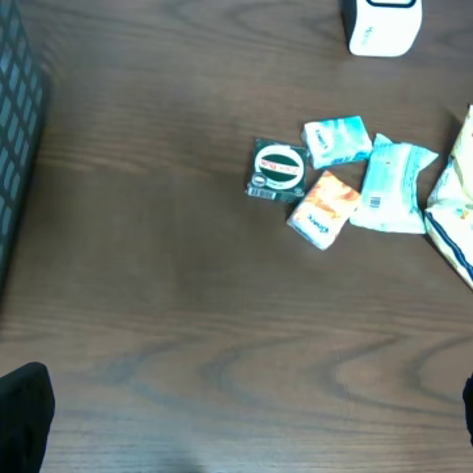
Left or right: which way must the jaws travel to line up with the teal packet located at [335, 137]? Right.
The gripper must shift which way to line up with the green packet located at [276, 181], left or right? Right.
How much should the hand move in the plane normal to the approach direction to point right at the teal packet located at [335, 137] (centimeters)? Right 9 cm; down 4 cm.
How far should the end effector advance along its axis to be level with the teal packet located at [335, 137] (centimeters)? 43 cm.
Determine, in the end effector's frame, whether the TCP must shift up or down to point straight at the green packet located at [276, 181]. Down.
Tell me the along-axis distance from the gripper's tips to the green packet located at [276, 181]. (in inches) 15 in.
